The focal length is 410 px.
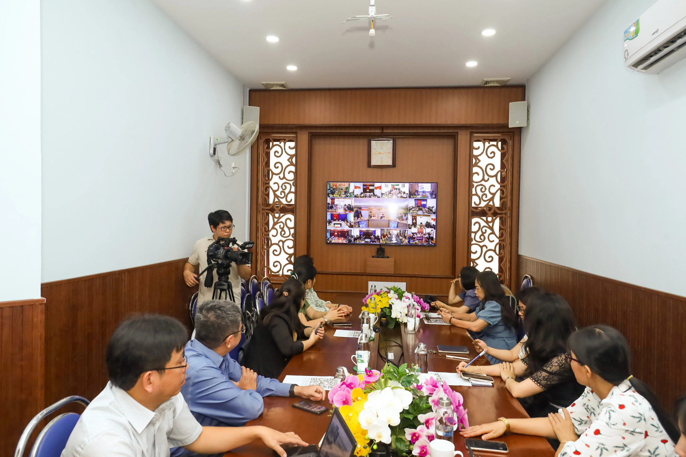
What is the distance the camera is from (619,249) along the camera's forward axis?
3141 mm

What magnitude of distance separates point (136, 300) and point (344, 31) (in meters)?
3.14

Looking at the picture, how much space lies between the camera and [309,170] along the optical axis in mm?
5863

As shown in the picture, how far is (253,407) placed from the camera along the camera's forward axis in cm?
165

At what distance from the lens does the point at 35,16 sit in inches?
82.0

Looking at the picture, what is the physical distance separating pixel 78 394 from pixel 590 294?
4.13 meters

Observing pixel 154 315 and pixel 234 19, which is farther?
pixel 234 19

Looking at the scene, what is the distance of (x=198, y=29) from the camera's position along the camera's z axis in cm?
405

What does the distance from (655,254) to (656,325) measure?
469 millimetres

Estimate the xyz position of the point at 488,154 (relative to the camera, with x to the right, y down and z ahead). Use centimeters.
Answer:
(201, -102, 564)

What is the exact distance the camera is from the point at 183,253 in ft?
13.8

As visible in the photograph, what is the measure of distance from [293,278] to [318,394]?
1.48 metres

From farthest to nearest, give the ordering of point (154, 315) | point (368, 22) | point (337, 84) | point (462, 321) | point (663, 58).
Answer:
point (337, 84) > point (368, 22) > point (462, 321) > point (663, 58) > point (154, 315)

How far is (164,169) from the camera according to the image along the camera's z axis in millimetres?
3789

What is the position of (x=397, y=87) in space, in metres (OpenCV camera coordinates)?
(0.75, -1.94, 5.62)

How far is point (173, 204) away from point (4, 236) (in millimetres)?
1956

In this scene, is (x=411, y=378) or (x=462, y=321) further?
(x=462, y=321)

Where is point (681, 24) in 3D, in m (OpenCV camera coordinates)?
(1.83, -1.10, 2.20)

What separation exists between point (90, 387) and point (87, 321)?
1.70 ft

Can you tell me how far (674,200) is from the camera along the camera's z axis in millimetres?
2525

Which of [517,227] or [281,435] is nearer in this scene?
[281,435]

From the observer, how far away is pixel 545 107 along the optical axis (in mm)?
4691

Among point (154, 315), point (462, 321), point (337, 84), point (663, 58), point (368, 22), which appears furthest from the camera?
point (337, 84)
